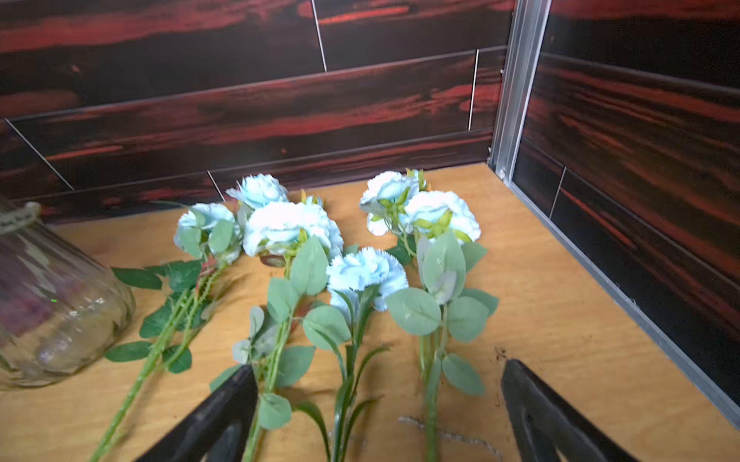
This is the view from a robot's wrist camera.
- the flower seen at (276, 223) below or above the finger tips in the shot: above
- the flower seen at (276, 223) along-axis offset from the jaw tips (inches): 6.6
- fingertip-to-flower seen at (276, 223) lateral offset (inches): 3.9 left
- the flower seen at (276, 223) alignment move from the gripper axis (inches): 3.9 left; 0.9 down
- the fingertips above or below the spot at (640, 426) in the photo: above
